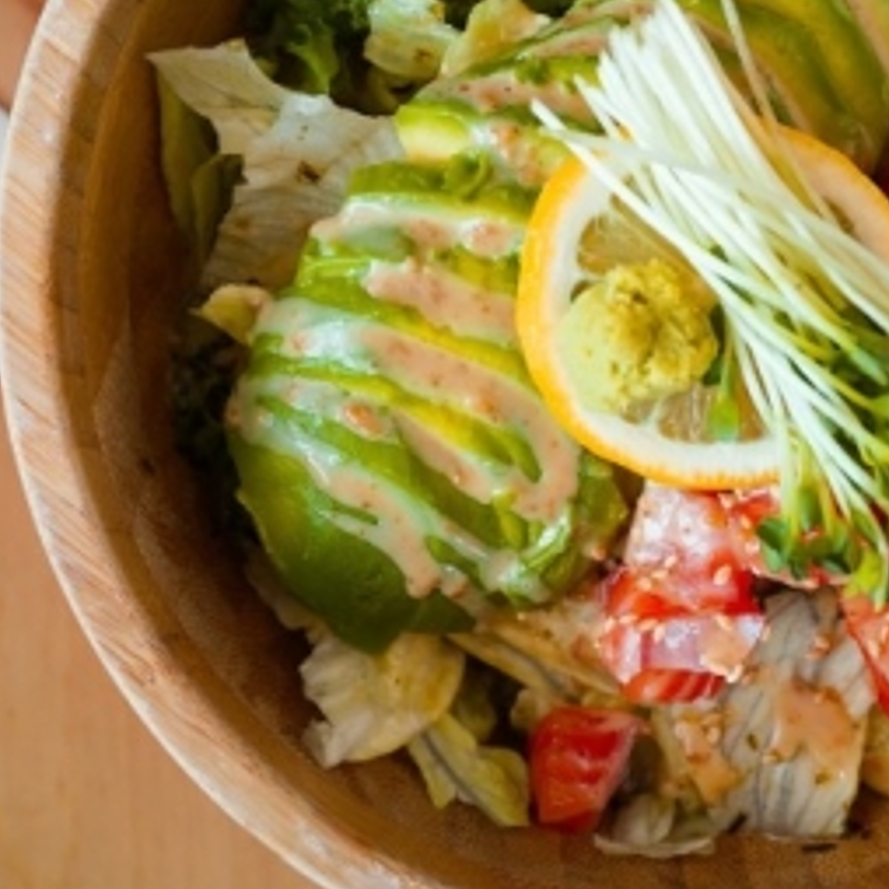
Operator: Give an estimate of the distance between the lemon slice located at (624, 239) and the sliced avocado located at (411, 414). Answer in centimeters. Answer in JSON.
Robot: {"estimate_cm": 4.3}
Operator: Report the depth value at the sliced avocado located at (411, 414). Answer in centimeters. Answer in JSON.
Robot: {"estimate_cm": 42.9}
Operator: What's the camera depth reading for the lemon slice located at (624, 239) in centimeters? Answer in JSON.
Robot: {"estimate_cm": 42.4}
